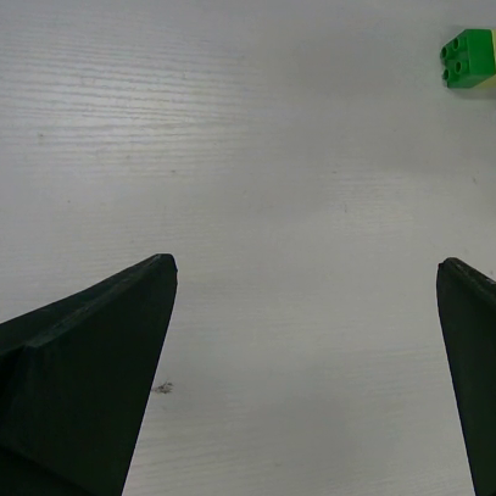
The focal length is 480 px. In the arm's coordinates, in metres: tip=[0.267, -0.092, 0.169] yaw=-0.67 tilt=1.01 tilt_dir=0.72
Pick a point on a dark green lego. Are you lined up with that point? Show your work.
Dark green lego: pixel (467, 57)
Where the gripper would land if lowered straight down: (243, 263)
Offset right in the picture ≈ 0.140 m
Offset up in the picture ≈ 0.138 m
Picture right, in the arm's axes = (cos(yaw), sin(yaw)) = (cos(-0.67), sin(-0.67)) = (0.784, -0.621)
Picture up, in the arm's axes = (-sin(yaw), cos(yaw)) = (0.621, 0.784)
Move = offset right × picture right + offset up × picture up = 0.140 × (0.784, -0.621) + 0.138 × (0.621, 0.784) = (0.195, 0.021) m
Goal = tip + move = (0.267, -0.092) + (0.195, 0.021) = (0.462, -0.071) m
Length of the move = √(0.195² + 0.021²) = 0.196 m
Lined up (within 0.02 m)? 0.196 ≥ 0.02, so no
